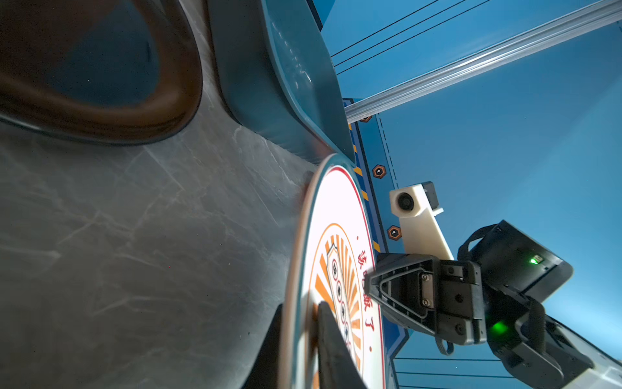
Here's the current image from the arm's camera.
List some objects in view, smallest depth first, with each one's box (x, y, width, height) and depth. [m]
1. dark brown plate: [0, 0, 202, 145], 0.127 m
2. blue-gray plastic bin: [207, 0, 148, 163], 0.172 m

